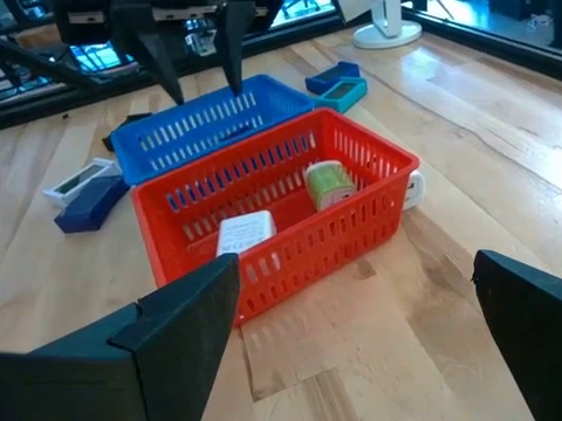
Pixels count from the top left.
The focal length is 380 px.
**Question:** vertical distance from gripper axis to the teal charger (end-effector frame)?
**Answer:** 29 mm up

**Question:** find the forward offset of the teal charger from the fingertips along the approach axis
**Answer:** 353 mm

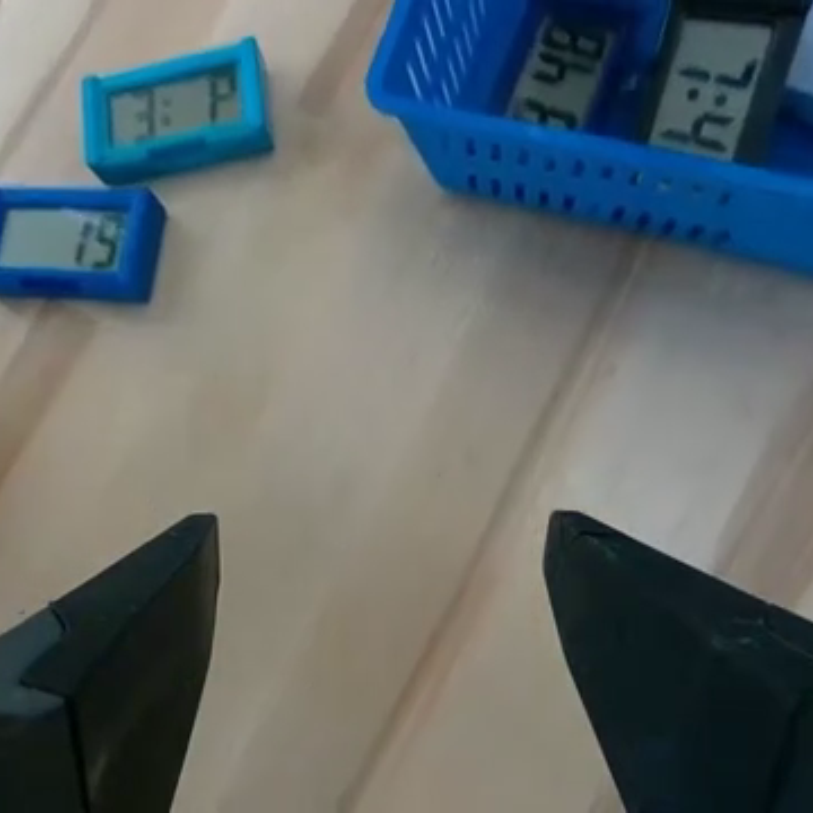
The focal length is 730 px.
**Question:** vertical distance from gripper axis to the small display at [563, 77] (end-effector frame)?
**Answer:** 76 mm up

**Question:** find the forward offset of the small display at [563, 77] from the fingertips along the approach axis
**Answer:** 144 mm

